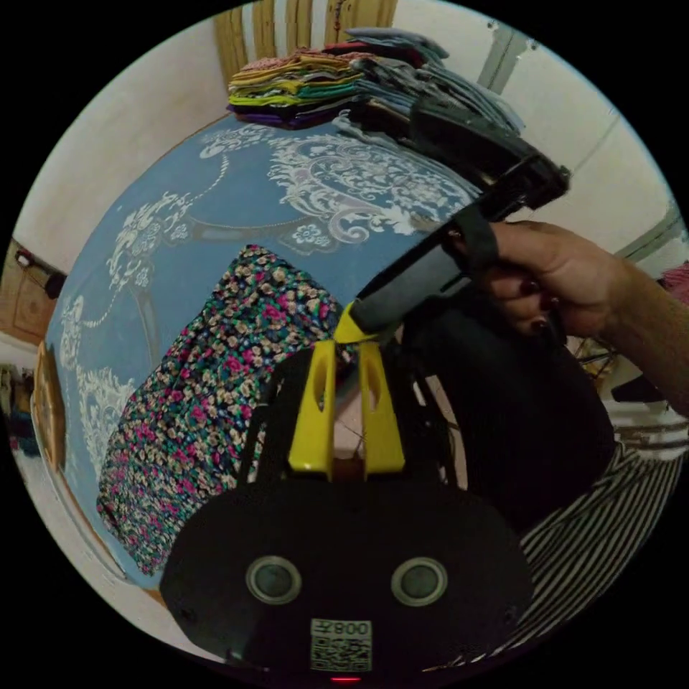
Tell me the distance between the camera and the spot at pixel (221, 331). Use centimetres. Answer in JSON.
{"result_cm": 32.0}
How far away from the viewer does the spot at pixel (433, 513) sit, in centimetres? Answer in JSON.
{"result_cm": 4.3}
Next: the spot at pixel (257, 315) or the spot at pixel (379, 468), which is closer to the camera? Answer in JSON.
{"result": "spot at pixel (379, 468)"}
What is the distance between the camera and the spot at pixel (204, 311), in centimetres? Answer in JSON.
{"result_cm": 32.3}
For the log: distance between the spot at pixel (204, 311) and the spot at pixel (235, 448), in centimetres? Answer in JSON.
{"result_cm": 25.5}
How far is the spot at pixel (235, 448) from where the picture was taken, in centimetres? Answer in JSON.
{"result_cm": 28.6}
